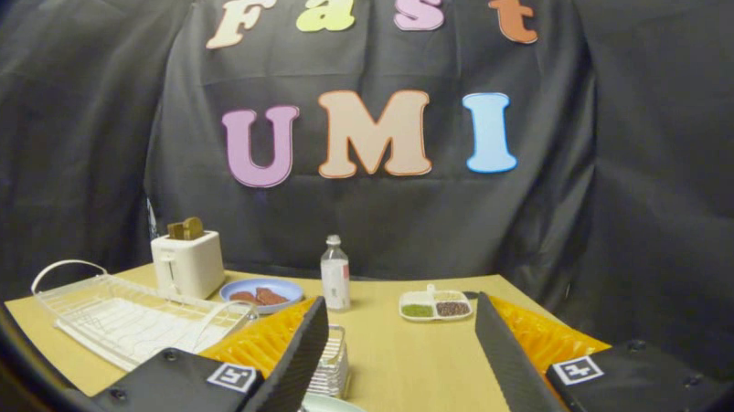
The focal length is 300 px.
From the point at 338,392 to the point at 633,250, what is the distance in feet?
2.623

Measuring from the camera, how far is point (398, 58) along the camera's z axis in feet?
2.832

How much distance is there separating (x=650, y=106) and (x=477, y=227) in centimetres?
68.4

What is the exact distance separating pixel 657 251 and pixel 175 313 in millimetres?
1135

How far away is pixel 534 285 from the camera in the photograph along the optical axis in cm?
75.1

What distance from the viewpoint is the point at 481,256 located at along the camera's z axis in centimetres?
81.4

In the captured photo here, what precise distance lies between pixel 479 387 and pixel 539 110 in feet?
2.926

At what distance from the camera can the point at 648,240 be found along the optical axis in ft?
1.684

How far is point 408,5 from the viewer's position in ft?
2.827

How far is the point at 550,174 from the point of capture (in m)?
0.785

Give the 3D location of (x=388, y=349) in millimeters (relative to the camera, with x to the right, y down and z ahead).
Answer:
(27, 267, 433)

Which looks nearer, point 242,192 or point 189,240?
point 189,240

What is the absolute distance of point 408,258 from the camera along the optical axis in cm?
88.5

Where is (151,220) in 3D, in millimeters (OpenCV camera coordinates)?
(-835, 84, 931)

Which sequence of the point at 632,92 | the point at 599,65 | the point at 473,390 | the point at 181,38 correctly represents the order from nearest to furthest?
the point at 473,390 < the point at 632,92 < the point at 599,65 < the point at 181,38

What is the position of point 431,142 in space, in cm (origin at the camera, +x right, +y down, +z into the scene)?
(19.2, -21.9, 86.0)

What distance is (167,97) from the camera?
2.934ft

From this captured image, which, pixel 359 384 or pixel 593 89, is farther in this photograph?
pixel 593 89

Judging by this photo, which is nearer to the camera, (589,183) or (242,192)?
(589,183)

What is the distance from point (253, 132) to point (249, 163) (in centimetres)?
11.9

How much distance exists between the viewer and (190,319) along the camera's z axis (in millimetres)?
489

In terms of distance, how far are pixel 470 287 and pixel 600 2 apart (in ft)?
4.229

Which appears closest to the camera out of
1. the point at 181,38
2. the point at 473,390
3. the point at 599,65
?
the point at 473,390
